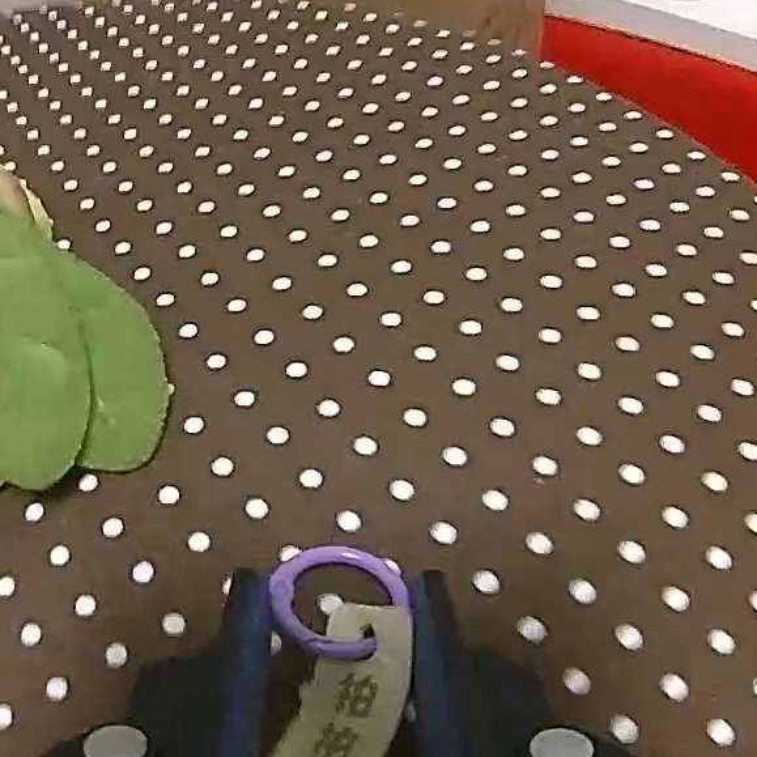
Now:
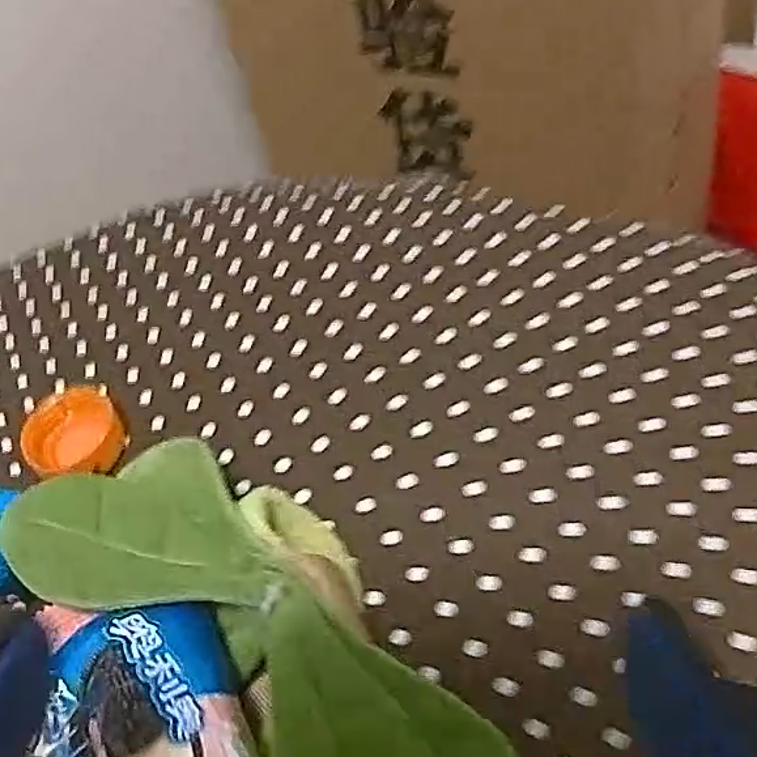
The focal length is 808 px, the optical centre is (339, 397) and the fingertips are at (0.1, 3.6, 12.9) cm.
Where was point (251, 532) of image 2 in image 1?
out of view
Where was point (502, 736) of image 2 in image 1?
[143, 313]
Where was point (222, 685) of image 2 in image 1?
out of view
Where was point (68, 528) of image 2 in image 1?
out of view
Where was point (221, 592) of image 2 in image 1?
out of view
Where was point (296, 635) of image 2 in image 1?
out of view
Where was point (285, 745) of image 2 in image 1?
out of view
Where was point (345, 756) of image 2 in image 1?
out of view
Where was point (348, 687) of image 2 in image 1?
out of view
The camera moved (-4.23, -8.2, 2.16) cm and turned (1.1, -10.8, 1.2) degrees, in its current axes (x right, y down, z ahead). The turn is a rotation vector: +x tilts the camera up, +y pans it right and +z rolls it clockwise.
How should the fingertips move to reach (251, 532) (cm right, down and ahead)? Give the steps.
In image 1: out of view, so can't triangulate
Depth ≈ 17.3 cm
Right of the camera = (x - centre x) × depth / focal length = (251 - 339) × 17.3 / 808 = -1.9 cm
Down from the camera = (y - centre y) × depth / focal length = (532 - 397) × 17.3 / 808 = 2.9 cm
From the fingertips = (right, down, depth) - fingertips = (-1.9, 2.9, 17.3) - (0.1, 3.6, 12.9) = (-2.0, -0.7, 4.4) cm
Between the fingers? no
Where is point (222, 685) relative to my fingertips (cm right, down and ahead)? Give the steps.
In image 1: out of view, so can't triangulate
Depth ≈ 15.7 cm
Right of the camera ≈ -2.4 cm
Down from the camera ≈ 5.9 cm
From the fingertips = (right, down, depth) - fingertips = (-2.4, 5.9, 15.7) - (0.1, 3.6, 12.9) = (-2.5, 2.3, 2.8) cm
Between the fingers? no
